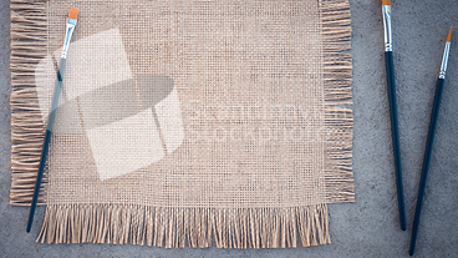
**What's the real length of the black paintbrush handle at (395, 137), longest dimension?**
The longest visible dimension of the black paintbrush handle at (395, 137) is 14.5 centimeters.

